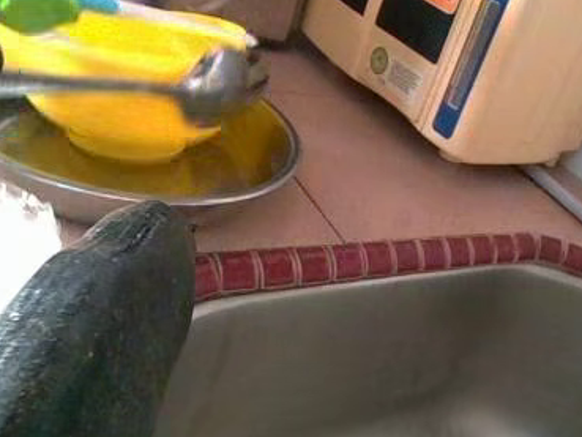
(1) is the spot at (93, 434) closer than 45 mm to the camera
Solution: No.
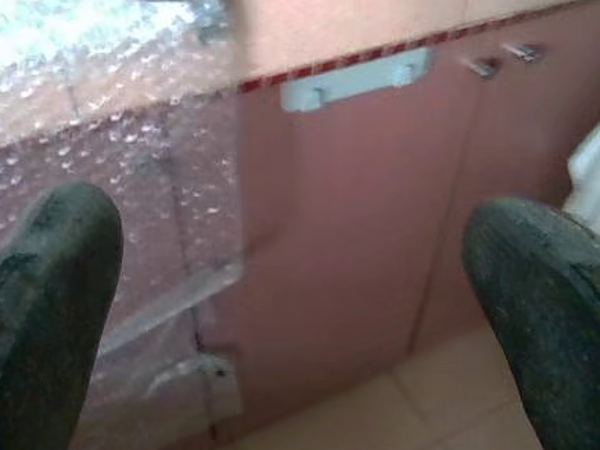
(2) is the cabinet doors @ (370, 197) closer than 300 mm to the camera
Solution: No.
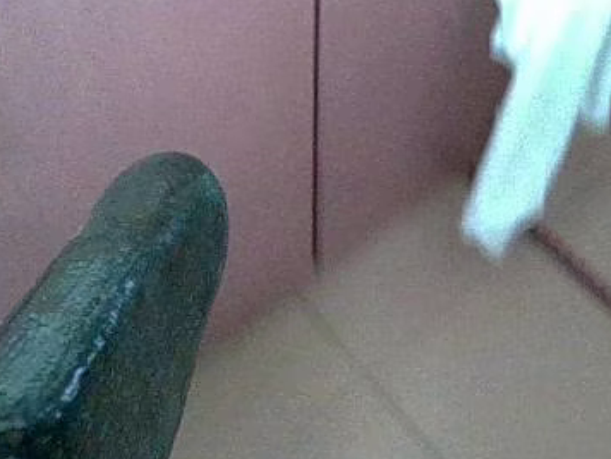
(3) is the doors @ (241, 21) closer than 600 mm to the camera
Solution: Yes.
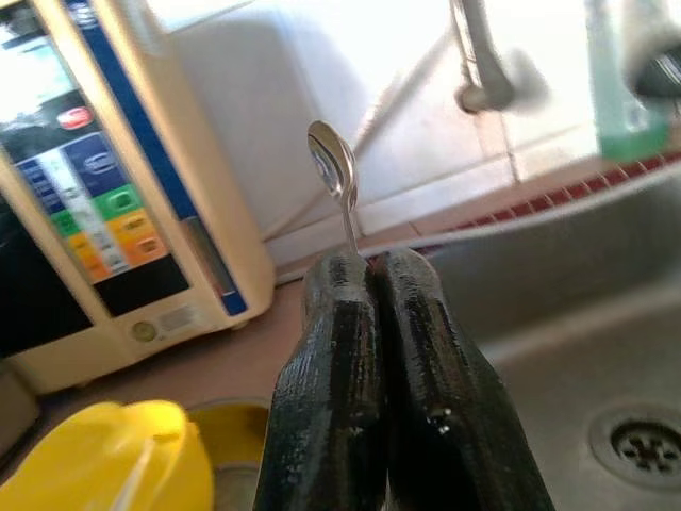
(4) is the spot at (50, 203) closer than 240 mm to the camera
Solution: No.
